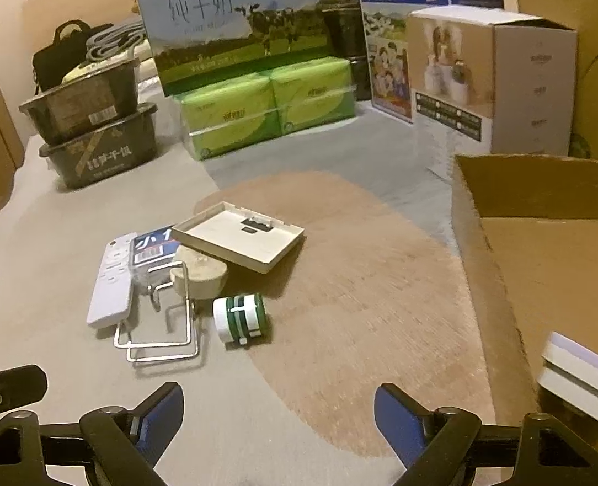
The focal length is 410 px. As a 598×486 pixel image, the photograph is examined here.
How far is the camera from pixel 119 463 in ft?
0.207

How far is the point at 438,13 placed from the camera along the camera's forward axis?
1.144ft

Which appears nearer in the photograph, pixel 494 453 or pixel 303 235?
pixel 494 453

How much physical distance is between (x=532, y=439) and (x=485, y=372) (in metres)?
0.180

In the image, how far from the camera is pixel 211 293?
0.991ft

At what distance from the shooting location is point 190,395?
24.9cm

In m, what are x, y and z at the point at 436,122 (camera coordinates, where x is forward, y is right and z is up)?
(0.413, 0.147, 0.131)

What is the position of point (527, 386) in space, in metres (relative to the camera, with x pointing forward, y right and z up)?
(0.155, 0.102, -0.060)

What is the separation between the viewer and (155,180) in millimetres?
556

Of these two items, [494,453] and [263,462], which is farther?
[263,462]

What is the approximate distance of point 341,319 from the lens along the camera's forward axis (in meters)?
0.289

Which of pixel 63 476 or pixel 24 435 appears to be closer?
pixel 24 435

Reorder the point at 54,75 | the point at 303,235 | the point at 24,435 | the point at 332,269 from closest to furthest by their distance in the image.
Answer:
the point at 24,435 < the point at 332,269 < the point at 303,235 < the point at 54,75

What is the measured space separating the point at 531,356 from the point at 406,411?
7.30 inches

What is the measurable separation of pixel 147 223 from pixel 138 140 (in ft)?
0.737

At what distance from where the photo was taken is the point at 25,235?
50.3cm

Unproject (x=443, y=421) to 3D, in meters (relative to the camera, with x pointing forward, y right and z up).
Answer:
(0.087, 0.035, -0.041)

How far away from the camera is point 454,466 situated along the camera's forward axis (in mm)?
65

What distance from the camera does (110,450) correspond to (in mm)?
67

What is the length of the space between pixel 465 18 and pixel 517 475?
0.370 meters

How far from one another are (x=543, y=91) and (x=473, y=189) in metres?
0.132

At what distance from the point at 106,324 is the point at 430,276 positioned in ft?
0.853

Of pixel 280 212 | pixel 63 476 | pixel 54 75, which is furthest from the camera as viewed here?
pixel 54 75
